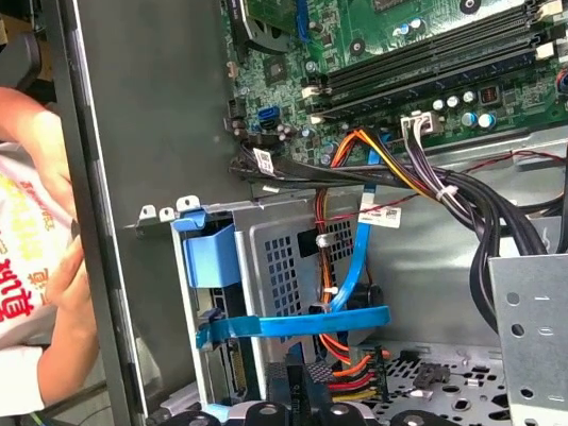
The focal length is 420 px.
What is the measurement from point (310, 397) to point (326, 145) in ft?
0.712

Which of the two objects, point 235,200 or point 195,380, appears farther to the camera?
point 235,200

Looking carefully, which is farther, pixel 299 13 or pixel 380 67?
pixel 299 13

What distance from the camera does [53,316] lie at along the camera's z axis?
699 millimetres

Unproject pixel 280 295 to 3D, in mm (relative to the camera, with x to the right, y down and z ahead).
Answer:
(-2, 46, 234)

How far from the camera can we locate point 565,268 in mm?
122

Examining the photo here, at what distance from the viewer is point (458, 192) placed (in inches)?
8.82

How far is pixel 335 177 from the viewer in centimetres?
25.7

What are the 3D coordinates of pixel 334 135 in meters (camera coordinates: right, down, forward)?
(0.037, -0.058, 0.318)

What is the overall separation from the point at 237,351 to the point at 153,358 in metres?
0.069

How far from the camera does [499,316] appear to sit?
5.26 inches

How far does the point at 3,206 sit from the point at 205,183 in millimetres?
496

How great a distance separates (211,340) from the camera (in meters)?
0.219

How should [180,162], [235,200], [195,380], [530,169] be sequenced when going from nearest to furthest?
[530,169] → [195,380] → [180,162] → [235,200]

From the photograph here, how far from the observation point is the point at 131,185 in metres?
0.257

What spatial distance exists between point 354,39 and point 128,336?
24.8 cm

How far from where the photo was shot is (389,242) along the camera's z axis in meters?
0.321

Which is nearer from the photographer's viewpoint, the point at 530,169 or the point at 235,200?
the point at 530,169

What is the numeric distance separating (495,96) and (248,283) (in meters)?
0.179

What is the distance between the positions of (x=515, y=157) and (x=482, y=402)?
0.472 ft

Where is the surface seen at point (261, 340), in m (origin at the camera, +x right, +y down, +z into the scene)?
(-0.012, 0.065, 0.215)

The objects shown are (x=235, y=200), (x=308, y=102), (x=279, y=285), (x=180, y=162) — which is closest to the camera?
(x=279, y=285)

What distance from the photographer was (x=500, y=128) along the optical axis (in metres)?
0.256
